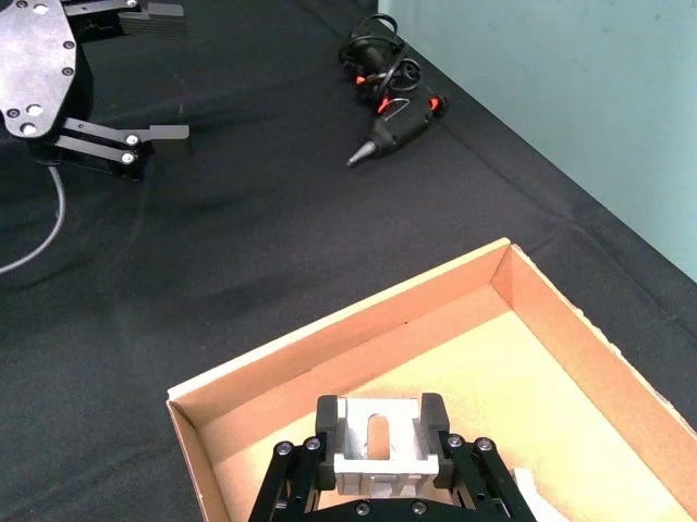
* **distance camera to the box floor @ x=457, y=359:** 0.247 m.
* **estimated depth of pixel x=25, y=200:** 0.301 m.
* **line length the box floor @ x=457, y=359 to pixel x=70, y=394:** 0.212 m.
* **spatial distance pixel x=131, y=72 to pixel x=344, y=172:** 0.237 m.
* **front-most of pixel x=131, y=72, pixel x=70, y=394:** Pixel x=70, y=394.
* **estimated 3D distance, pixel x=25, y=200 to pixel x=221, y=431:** 0.225 m.
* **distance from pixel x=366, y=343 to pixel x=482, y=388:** 0.069 m.
